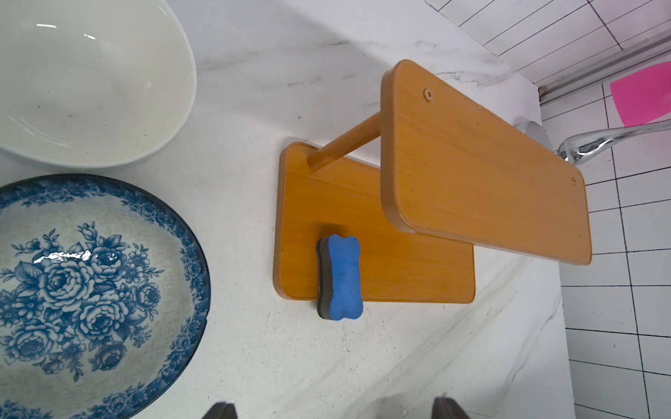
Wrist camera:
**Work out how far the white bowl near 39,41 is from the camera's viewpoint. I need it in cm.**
20.2cm

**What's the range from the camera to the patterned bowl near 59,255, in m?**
0.180m

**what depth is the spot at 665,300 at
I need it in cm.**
57.4cm

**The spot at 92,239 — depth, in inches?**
7.4in

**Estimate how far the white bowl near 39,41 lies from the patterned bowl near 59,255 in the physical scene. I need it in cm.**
12.9cm

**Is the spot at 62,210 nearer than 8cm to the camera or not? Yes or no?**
no

